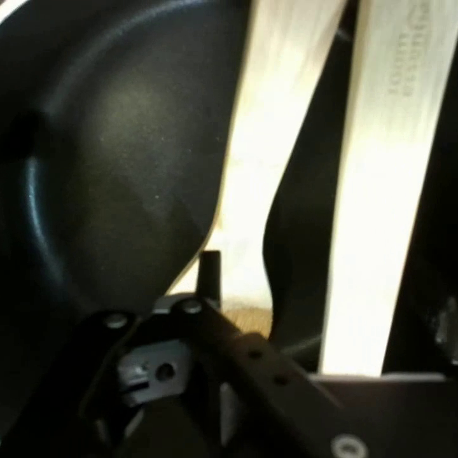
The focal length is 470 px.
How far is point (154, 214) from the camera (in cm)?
23.6
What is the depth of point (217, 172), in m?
0.23
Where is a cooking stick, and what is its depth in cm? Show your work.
Location: (383, 191)
Opposite edges: (338, 178), (422, 190)
Span in pixels = √((422 − 338)² + (190 − 178)²) = 85 px
Actual span ≈ 2.3 cm
Depth = focal length × actual span / span in pixels = 470 × 2.3 / 85 = 12.7 cm
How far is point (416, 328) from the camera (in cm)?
22.2
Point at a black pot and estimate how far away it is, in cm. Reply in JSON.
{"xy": [131, 159], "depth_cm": 22.6}
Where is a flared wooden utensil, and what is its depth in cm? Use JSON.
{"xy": [265, 127], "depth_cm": 14.4}
